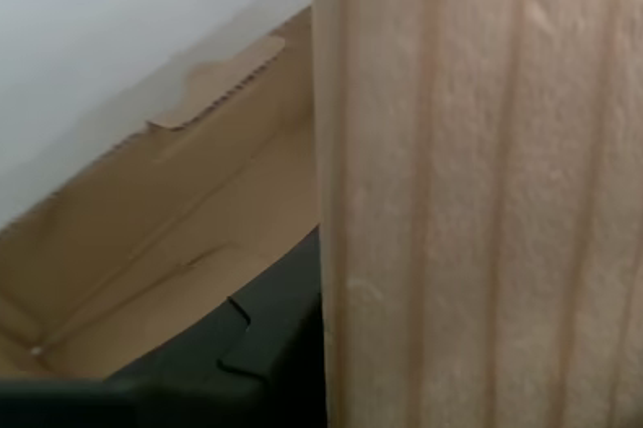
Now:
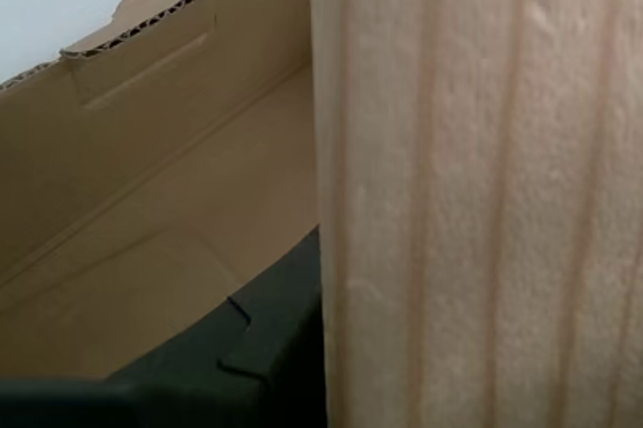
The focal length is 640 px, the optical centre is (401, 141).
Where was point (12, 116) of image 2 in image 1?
[110, 175]
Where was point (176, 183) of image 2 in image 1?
[227, 202]
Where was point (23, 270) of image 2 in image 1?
[107, 284]
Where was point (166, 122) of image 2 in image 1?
[220, 155]
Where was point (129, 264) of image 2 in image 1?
[193, 275]
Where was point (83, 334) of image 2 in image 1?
[160, 336]
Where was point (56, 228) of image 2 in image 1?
[131, 248]
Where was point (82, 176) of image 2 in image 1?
[154, 207]
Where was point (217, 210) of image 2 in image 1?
[263, 225]
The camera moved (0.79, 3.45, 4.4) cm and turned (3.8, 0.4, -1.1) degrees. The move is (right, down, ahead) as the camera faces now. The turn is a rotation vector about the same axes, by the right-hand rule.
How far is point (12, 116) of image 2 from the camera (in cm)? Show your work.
Same point in image 1: (110, 175)
Lens distortion: small
With the camera's turn undone = (110, 175) rotated by (-3.8, -0.4, 1.1) degrees = (102, 212)
Shift in y = 212 - 116 = 96 px
Pixels from centre = 212 - 141 = 71 px
Depth = (focal length * move down - pixels from centre * move ahead) / shift = (640 * 3.45 - 71 * 4.4) / 96 = (2208 - 312.4) / 96 = 1895.6 / 96 = 19.7 cm
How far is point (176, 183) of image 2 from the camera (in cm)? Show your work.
Same point in image 1: (227, 202)
Lens distortion: small
With the camera's turn undone = (227, 202) rotated by (-3.8, -0.4, 1.1) degrees = (219, 242)
Shift in y = 242 - 183 = 59 px
Pixels from centre = 242 - 141 = 101 px
Depth = (focal length * move down - pixels from centre * move ahead) / shift = (640 * 3.45 - 101 * 4.4) / 59 = (2208 - 444.4) / 59 = 1763.6 / 59 = 29.9 cm
